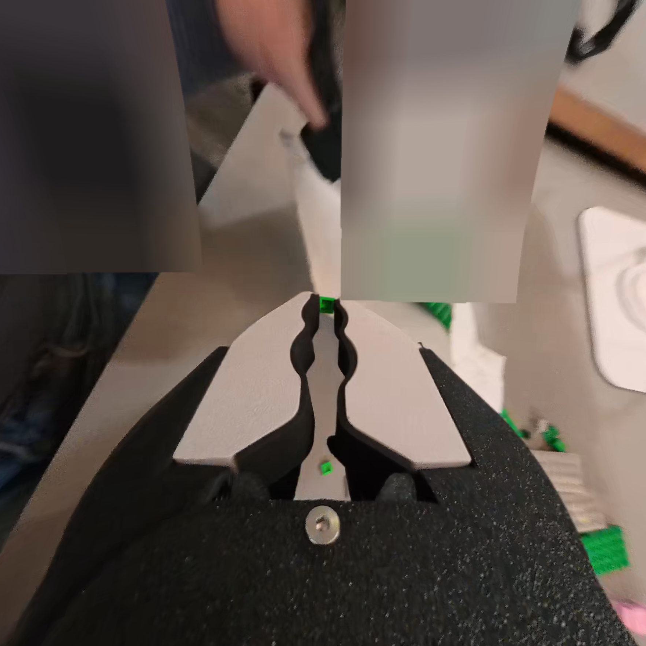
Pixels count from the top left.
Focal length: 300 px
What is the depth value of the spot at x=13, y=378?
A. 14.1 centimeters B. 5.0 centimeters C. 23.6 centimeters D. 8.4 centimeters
C
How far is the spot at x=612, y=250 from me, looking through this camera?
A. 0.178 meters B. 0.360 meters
B
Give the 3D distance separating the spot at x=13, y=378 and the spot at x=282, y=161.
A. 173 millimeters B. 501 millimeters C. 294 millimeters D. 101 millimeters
C
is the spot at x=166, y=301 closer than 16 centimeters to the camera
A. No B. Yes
A
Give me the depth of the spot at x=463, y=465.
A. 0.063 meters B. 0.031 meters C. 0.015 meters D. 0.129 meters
A
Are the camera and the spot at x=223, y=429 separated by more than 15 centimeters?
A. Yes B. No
B
